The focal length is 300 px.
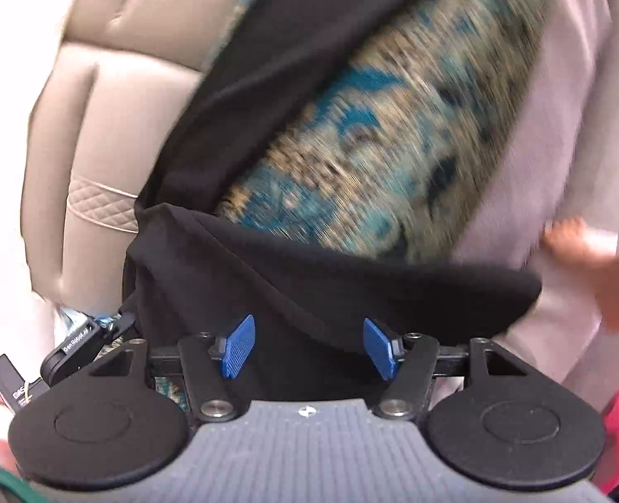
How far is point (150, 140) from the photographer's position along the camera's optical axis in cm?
52.9

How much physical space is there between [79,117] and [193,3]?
340mm

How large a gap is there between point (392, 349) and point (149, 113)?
0.615 meters

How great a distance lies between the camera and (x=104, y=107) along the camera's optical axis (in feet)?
1.557

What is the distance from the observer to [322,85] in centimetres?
16.3

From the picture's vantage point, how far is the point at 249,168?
0.210 meters

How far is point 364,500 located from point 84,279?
2.701 feet

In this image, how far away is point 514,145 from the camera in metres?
0.125

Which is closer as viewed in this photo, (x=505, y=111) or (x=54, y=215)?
(x=505, y=111)

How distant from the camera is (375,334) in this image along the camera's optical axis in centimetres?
10.7

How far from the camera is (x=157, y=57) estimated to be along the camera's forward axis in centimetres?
47.2

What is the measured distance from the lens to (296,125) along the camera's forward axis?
177 mm

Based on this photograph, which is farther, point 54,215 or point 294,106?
point 54,215

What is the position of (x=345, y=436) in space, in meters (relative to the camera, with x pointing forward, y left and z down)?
(0.049, -0.007, 0.034)

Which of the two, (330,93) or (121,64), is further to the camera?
(121,64)

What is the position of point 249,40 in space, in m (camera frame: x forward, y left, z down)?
(0.221, 0.052, -0.183)

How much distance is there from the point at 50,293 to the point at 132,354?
0.899 metres

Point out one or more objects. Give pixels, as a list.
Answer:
- pale floor [608,154]
- pants [311,288]
